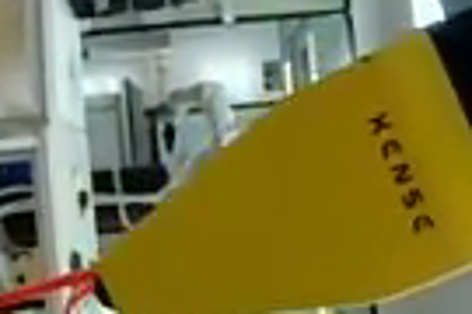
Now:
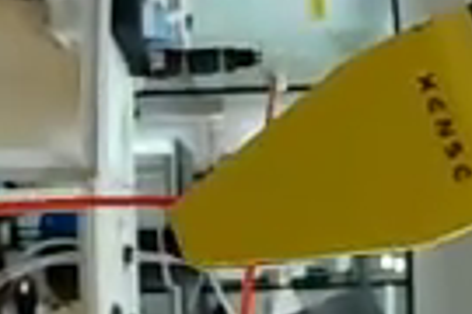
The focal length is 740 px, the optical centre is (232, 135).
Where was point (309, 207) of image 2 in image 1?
[258, 261]
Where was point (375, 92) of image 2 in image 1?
[324, 130]
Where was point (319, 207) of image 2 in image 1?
[269, 262]
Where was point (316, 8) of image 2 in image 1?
out of view
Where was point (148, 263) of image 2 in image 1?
[104, 205]
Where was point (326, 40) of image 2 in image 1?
out of view
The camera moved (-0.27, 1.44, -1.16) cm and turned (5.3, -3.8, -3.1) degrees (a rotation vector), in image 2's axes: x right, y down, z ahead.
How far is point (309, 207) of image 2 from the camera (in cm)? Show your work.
Same point in image 1: (258, 261)
Lens distortion: small
Without the rotation = (258, 261) rotated by (-5.3, 3.8, 3.1) degrees = (299, 336)
Disparity in y = 336 − 207 = 129 px
Pixels from centre = 336 − 135 = 201 px
Depth = (focal length × move down − pixels from centre × move ahead) / disparity = (740 × 1.44 − 201 × (-1.16)) / 129 = (1065.6 − (-233.16)) / 129 = 1298.76 / 129 = 10.1 cm
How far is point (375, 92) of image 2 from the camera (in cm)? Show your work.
Same point in image 1: (324, 130)
Lens distortion: small
Without the rotation = (324, 130) rotated by (-5.3, 3.8, 3.1) degrees = (373, 205)
Disparity in y = 205 − 92 = 113 px
Pixels from centre = 205 − 135 = 70 px
Depth = (focal length × move down − pixels from centre × move ahead) / disparity = (740 × 1.44 − 70 × (-1.16)) / 113 = (1065.6 − (-81.2)) / 113 = 1146.8 / 113 = 10.1 cm
